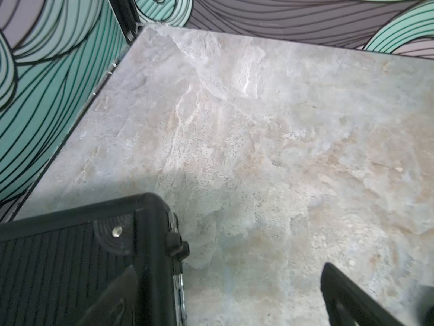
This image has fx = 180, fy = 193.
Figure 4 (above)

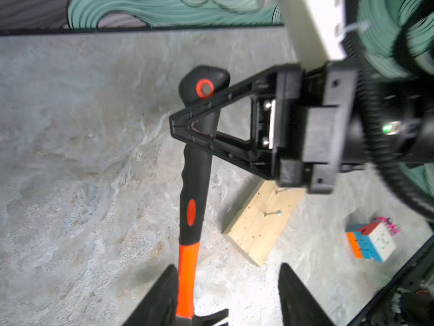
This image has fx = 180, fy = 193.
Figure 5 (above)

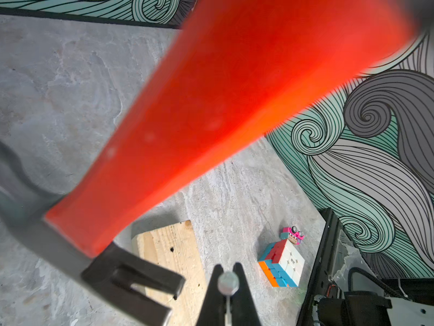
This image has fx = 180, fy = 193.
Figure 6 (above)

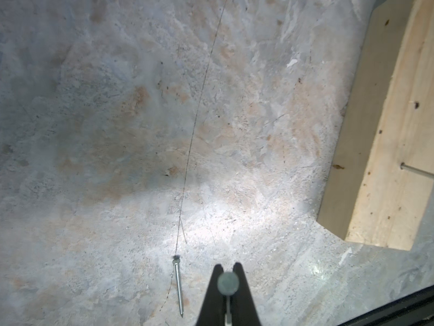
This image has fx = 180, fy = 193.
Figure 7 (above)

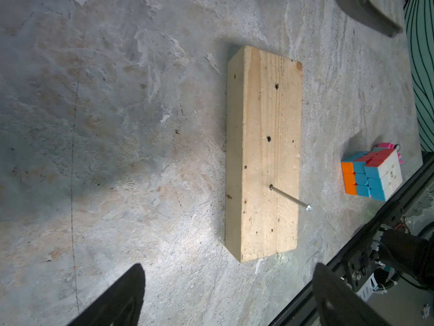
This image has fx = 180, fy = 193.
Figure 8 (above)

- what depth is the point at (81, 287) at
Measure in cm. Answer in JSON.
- {"estimate_cm": 16.6}
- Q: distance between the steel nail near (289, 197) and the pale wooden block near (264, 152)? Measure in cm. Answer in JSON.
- {"estimate_cm": 4.9}
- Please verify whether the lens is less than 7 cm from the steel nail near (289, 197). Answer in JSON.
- {"estimate": false}
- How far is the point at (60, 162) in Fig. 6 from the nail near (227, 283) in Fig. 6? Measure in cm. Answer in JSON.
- {"estimate_cm": 29.4}
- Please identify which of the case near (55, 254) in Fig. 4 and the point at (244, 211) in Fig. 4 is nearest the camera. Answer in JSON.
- {"estimate": "case near (55, 254) in Fig. 4"}
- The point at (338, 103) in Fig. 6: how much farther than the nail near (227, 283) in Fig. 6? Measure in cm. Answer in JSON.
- {"estimate_cm": 39.6}
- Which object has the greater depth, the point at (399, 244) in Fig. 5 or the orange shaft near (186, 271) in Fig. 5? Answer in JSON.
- {"estimate": "point at (399, 244) in Fig. 5"}
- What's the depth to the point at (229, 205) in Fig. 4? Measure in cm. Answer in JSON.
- {"estimate_cm": 18.9}
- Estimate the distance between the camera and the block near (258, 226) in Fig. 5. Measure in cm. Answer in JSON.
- {"estimate_cm": 31.6}
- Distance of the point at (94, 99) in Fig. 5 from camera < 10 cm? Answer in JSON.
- {"estimate": false}
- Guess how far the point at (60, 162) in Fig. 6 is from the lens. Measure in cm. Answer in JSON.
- {"estimate_cm": 26.7}
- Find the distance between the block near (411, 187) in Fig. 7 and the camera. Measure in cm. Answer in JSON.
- {"estimate_cm": 15.3}
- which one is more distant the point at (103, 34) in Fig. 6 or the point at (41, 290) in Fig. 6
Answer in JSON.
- {"estimate": "point at (103, 34) in Fig. 6"}
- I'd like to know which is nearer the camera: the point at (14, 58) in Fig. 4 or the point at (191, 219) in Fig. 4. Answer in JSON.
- {"estimate": "point at (191, 219) in Fig. 4"}
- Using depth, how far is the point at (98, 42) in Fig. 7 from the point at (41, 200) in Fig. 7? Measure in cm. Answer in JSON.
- {"estimate_cm": 12.6}
